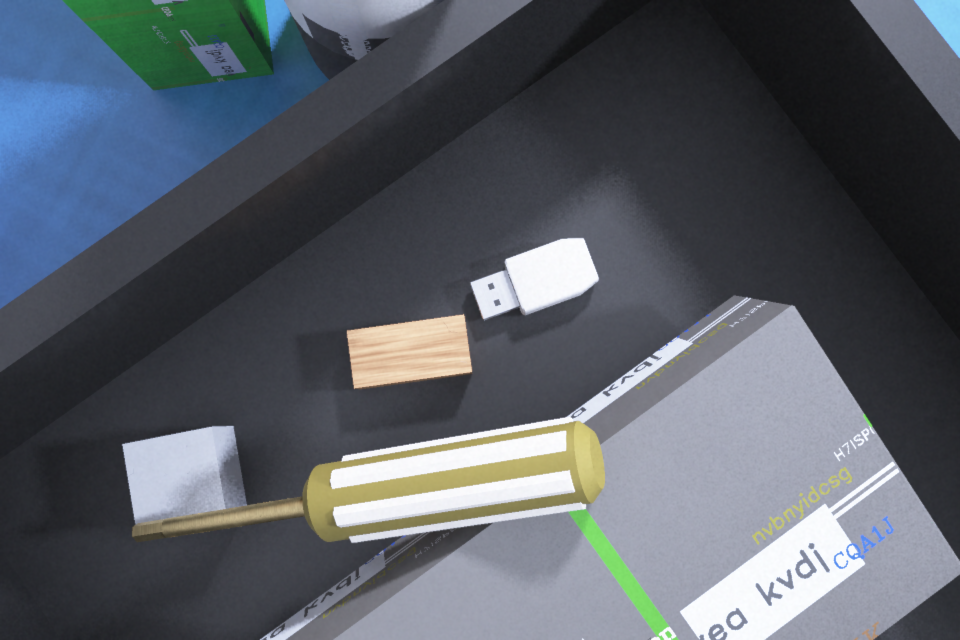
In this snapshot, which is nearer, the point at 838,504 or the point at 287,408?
the point at 838,504

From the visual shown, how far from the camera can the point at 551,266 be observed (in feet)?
1.017

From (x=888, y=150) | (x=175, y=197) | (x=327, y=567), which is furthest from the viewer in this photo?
(x=327, y=567)

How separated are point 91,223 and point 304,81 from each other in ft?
0.265

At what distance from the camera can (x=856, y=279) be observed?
319 mm

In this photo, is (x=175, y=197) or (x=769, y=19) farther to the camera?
(x=769, y=19)

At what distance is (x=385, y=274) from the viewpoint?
0.320 metres

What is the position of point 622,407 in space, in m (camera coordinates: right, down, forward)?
(0.038, 0.023, 0.273)

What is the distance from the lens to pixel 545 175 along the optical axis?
0.323 meters

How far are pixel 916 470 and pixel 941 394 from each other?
0.081ft

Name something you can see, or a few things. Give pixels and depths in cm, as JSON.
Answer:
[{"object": "screwdriver", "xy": [429, 486], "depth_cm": 24.9}, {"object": "cube", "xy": [184, 474], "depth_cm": 28.9}]

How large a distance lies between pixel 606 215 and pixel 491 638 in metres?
0.134

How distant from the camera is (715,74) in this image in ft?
1.068

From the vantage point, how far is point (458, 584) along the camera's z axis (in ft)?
0.841

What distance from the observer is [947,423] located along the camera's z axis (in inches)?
12.40

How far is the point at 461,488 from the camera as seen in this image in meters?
0.246

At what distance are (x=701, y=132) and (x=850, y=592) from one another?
0.144 m

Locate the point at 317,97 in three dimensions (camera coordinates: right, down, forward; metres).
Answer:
(-0.040, -0.054, 0.251)
